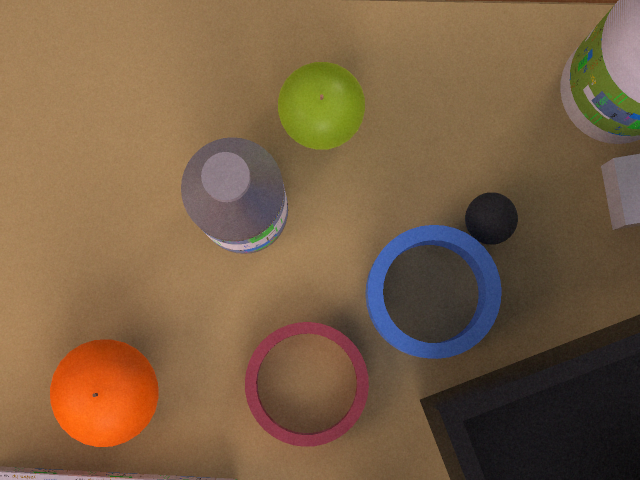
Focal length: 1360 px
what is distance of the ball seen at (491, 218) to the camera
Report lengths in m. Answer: 1.014
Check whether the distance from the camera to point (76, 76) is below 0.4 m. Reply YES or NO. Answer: NO
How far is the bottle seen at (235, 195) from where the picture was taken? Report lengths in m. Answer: 0.840
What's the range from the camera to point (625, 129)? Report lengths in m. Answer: 0.993
